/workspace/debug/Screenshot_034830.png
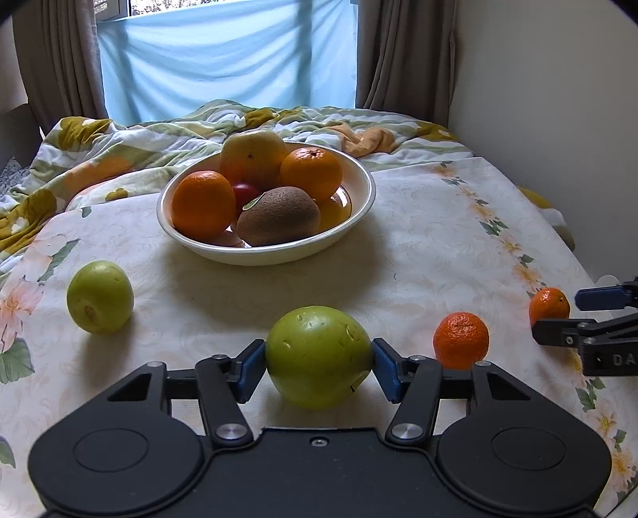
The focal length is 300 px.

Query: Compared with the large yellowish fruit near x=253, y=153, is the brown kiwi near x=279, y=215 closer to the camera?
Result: yes
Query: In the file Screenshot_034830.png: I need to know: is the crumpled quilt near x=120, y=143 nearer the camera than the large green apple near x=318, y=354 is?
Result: no
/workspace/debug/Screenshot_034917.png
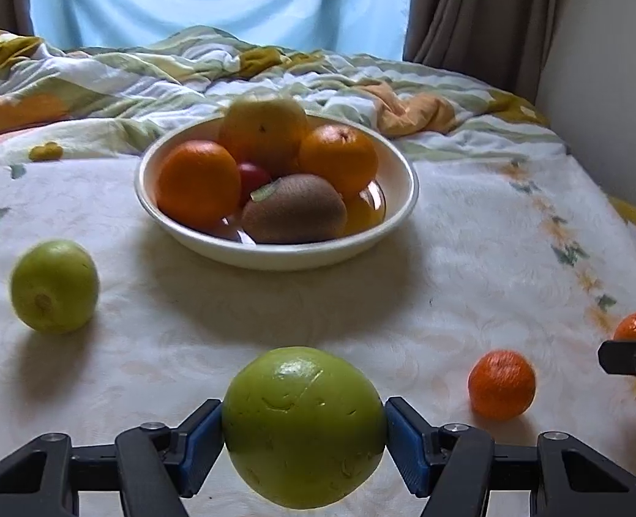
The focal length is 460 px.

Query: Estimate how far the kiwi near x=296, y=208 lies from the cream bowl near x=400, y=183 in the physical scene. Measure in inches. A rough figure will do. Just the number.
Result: 4
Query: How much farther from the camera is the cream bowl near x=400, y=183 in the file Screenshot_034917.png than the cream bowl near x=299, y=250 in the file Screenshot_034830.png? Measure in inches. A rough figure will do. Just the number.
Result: 5
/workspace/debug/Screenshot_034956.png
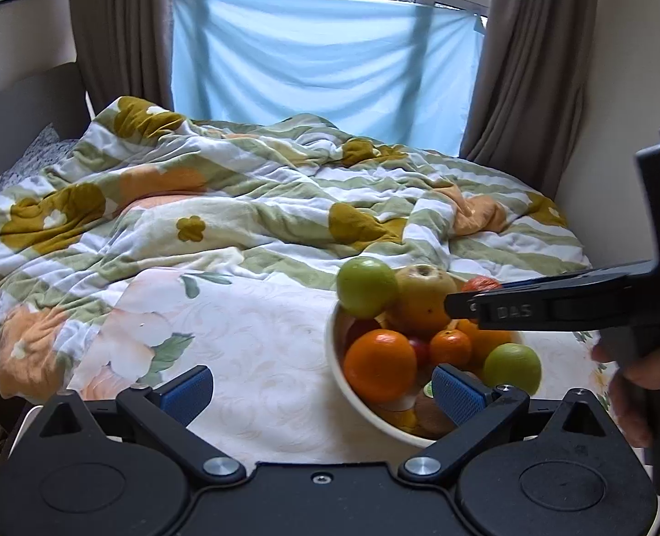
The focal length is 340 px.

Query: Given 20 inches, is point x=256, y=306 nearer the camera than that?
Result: yes
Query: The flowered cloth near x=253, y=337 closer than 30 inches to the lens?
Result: yes
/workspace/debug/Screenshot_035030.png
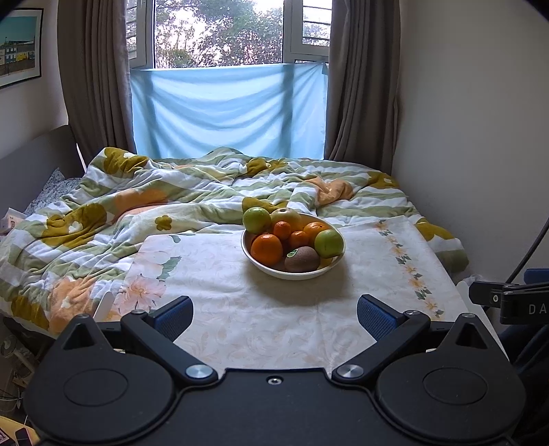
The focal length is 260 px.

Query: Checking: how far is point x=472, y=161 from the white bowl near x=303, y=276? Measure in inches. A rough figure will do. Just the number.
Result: 36
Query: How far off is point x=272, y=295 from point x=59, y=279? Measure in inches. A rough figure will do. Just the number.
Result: 30
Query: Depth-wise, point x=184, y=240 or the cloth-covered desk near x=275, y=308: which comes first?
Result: cloth-covered desk near x=275, y=308
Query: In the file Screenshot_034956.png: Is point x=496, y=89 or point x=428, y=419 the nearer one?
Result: point x=428, y=419
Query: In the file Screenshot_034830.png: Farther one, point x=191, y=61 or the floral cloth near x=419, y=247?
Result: point x=191, y=61
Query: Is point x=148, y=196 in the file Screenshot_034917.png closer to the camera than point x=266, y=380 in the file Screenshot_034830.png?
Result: no
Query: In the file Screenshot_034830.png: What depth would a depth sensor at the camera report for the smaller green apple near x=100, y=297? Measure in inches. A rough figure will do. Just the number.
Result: 6
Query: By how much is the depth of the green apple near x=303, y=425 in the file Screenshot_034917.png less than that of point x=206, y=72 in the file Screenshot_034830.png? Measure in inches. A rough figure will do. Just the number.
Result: 39
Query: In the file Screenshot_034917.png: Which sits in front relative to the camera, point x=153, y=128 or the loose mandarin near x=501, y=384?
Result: loose mandarin near x=501, y=384
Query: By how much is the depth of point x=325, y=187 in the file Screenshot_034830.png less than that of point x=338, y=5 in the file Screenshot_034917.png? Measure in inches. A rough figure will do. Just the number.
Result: 43
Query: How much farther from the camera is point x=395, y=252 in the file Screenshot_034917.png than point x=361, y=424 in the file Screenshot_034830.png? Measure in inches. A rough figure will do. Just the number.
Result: 6
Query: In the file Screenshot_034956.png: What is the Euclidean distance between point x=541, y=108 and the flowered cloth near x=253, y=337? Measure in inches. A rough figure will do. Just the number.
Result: 54
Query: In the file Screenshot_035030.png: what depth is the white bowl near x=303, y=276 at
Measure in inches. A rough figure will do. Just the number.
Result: 16
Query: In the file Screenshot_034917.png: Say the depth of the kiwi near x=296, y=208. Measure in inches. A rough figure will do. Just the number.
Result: 10
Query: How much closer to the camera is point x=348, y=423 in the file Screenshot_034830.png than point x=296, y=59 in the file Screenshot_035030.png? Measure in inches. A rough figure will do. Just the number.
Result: 45
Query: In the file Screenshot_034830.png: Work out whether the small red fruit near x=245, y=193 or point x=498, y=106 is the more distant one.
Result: point x=498, y=106
